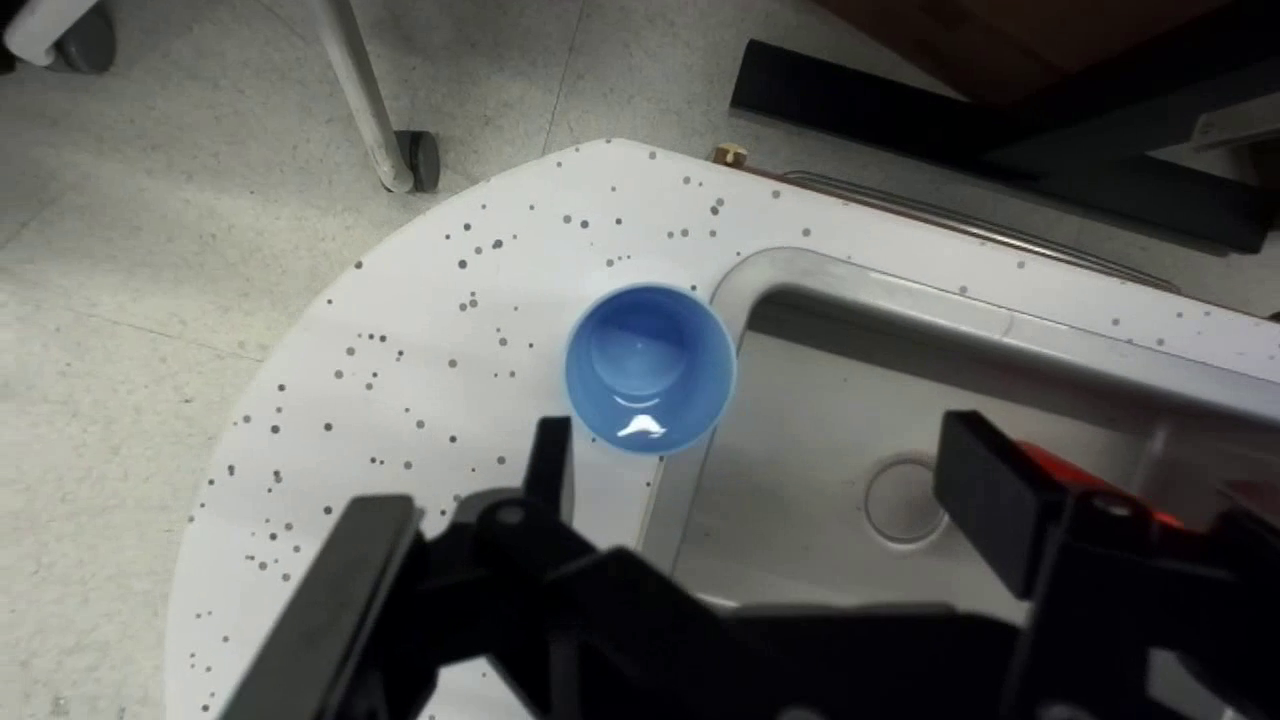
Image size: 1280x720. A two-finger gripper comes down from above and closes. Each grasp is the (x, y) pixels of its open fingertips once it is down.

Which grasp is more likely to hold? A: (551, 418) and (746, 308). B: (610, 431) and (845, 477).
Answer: A

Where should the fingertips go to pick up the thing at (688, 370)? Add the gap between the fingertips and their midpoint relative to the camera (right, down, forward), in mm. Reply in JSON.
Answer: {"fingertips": [[539, 385], [756, 338]], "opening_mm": 77, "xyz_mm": [3, 1, 255]}

